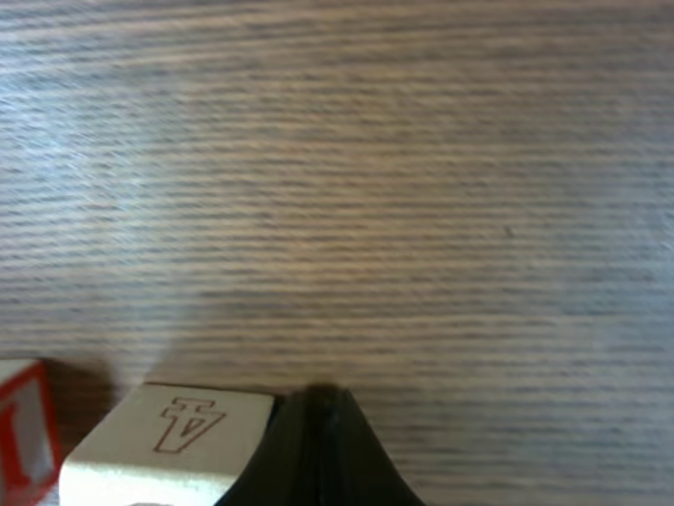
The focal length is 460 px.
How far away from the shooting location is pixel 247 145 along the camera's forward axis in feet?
0.295

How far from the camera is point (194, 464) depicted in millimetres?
78

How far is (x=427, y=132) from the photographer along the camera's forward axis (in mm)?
89

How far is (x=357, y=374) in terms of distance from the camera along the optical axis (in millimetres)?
97

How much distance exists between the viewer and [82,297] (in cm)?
9.6

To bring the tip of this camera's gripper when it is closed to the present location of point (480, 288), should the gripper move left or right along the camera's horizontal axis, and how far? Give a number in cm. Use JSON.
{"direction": "right", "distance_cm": 3.3}

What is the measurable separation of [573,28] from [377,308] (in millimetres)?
65

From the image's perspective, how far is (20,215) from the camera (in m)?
0.093

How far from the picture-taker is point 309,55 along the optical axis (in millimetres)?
87

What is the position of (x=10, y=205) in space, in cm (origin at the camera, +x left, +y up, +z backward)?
(6.9, 1.0, -9.3)

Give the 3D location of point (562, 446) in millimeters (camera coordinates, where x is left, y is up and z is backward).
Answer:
(-49, -42, -100)

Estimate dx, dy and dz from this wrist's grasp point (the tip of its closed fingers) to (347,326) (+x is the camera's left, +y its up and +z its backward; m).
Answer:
(-0.006, 0.018, -0.001)

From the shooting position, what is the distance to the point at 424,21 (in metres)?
0.086

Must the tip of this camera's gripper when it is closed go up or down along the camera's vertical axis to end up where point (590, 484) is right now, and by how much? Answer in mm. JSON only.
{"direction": "down", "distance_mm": 17}

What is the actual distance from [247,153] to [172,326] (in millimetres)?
40

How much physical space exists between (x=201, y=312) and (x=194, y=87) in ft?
0.150

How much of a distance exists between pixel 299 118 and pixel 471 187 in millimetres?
36

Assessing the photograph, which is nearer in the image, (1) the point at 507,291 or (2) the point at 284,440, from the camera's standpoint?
(2) the point at 284,440

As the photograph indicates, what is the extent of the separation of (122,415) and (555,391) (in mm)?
90

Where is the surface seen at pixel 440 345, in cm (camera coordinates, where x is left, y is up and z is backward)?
(-2.2, -1.9, -9.6)

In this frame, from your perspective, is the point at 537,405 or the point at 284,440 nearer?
the point at 284,440

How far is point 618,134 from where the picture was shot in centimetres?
8.9

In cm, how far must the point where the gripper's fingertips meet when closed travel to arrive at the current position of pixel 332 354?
1.3

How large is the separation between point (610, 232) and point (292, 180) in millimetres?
64
